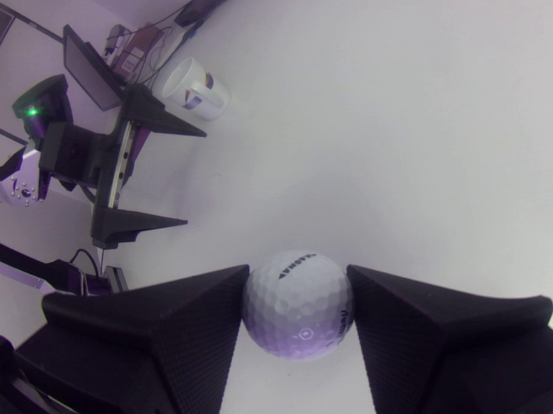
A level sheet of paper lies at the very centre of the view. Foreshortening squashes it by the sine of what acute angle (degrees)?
48 degrees
